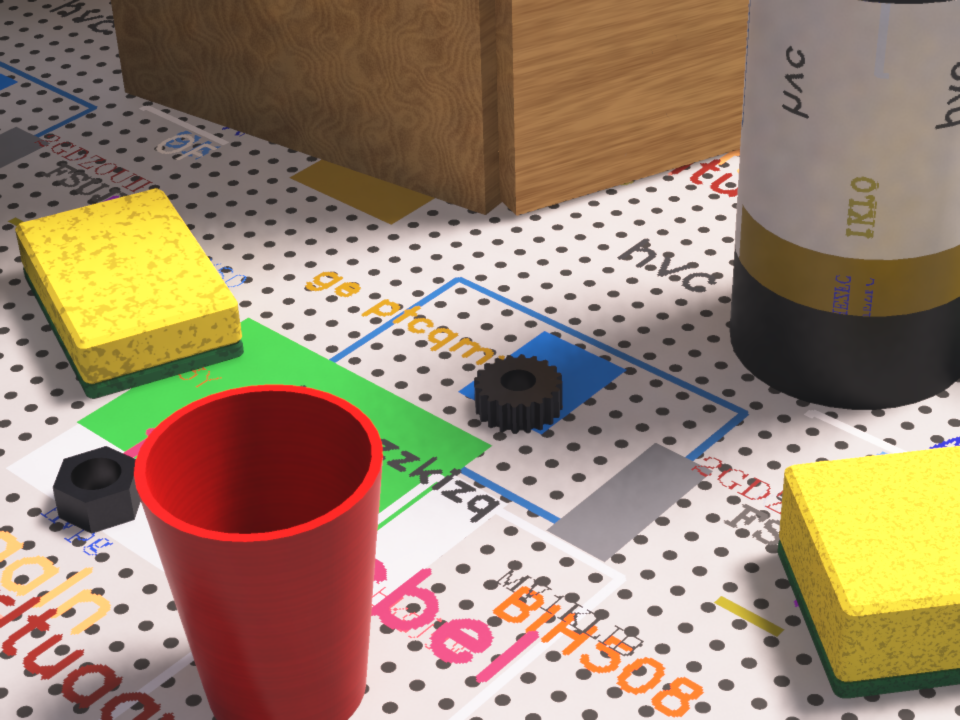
Question: From where this photo was taken, how far away is the cup at pixel (275, 587)? [m] Format: JSON
Answer: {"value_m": 0.504}

Question: Could you tell me the width of the gear at pixel (518, 393)? [m] Format: JSON
Answer: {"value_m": 0.030}

Question: What's the minimum gripper opening that fits around the sponge at pixel (129, 292)? [m] Format: JSON
Answer: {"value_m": 0.066}

Question: Judging from the image, how far is the nut at pixel (97, 489) from the sponge at pixel (129, 292)? [m] Format: JSON
Answer: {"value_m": 0.098}

